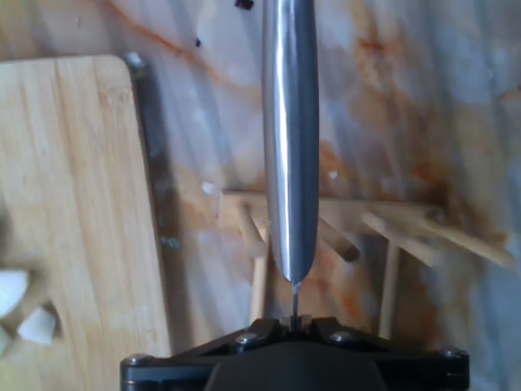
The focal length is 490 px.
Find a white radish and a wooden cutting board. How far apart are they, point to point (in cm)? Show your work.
White radish: at (3, 282), depth ≈ 27.3 cm
Wooden cutting board: at (49, 159), depth ≈ 27.9 cm
Difference in the image plane ≈ 7.3 cm
Depth difference = 27.9 - 27.3 = 0.6 cm
Straight-line distance = sqrt(difference in the image plane^2 + depth difference^2) = sqrt(7.3^2 + 0.6^2) = 7.3 cm
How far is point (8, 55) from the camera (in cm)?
28.1
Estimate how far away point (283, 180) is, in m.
0.144
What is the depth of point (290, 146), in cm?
14.1
